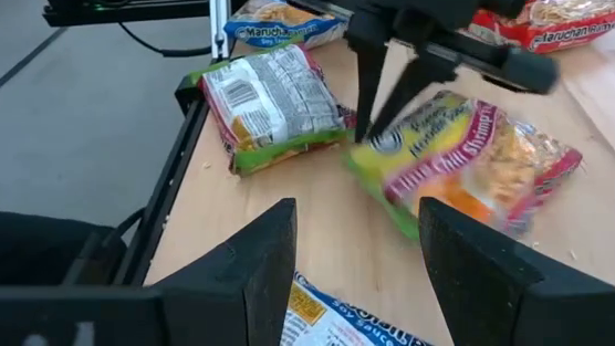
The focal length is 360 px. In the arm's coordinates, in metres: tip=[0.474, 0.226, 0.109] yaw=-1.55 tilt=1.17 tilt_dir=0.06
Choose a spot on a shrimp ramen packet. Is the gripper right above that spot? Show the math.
Shrimp ramen packet: at (461, 156)
Where the gripper would land: (366, 318)
Error right in the image ~ 0.064 m
Error up in the image ~ 0.089 m
Image right, in the arm's axes = (cos(yaw), sin(yaw)) = (cos(-1.55), sin(-1.55)) = (0.021, -1.000)
Image up, in the arm's axes = (-sin(yaw), cos(yaw)) = (1.000, 0.021)
Move = error right * image right + error up * image up = 0.064 * (0.021, -1.000) + 0.089 * (1.000, 0.021) = (0.090, -0.062) m
Goal = tip + move = (0.474, 0.226) + (0.090, -0.062) = (0.564, 0.164) m
Distance to move = sqrt(0.090**2 + (-0.062)**2) = 0.109 m
Lined up (within 0.02 m)? 0.109 >= 0.02, so no
